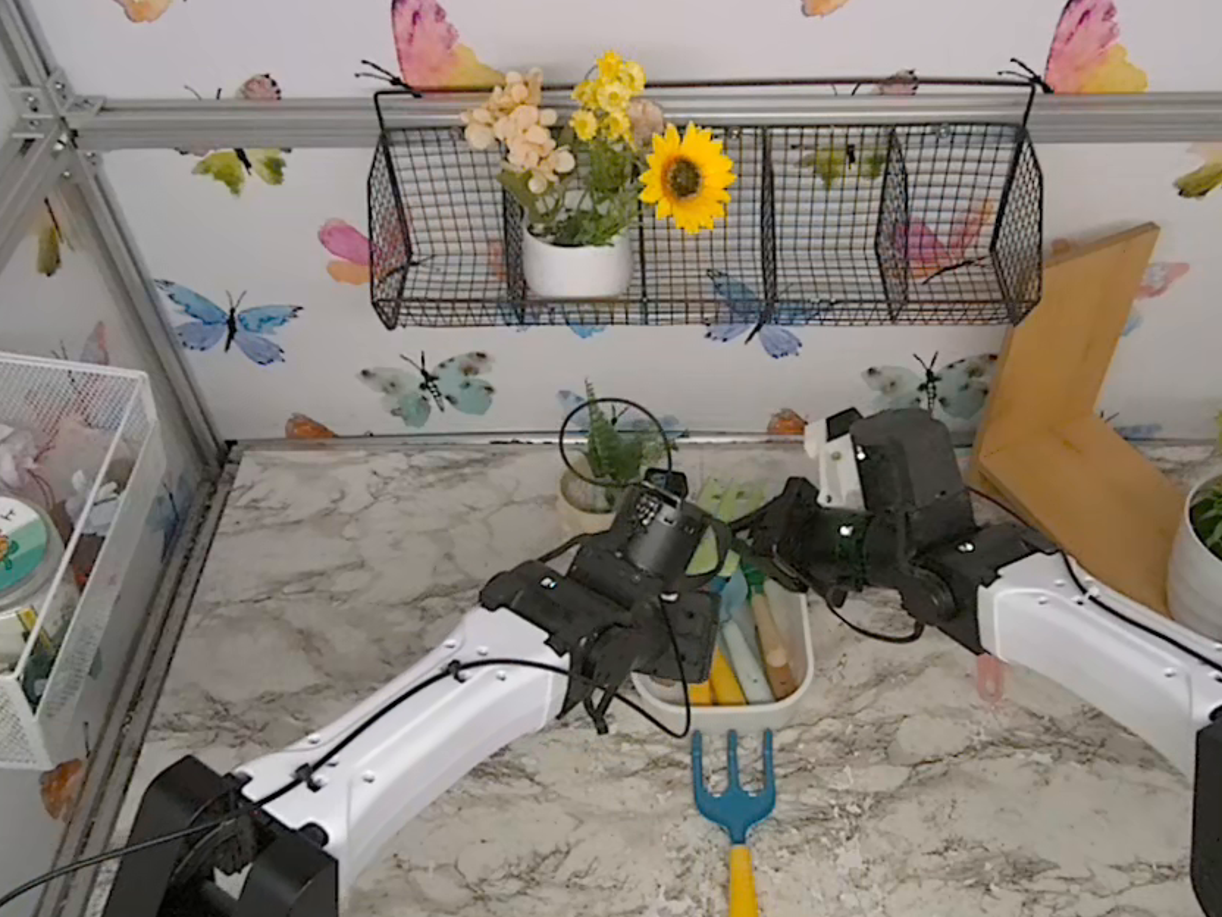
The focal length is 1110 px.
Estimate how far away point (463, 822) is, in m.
0.957
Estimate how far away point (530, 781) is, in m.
0.982
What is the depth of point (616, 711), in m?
1.024
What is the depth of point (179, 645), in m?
1.072
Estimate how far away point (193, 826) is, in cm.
46.3
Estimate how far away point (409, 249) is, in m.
1.028
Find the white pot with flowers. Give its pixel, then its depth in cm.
(575, 172), 87.5 cm
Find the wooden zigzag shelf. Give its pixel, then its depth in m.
(1105, 498), 1.089 m
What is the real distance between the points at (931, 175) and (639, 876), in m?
0.654
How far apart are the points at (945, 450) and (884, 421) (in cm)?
5.2
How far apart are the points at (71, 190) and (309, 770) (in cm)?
75.9
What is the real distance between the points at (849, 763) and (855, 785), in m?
0.022
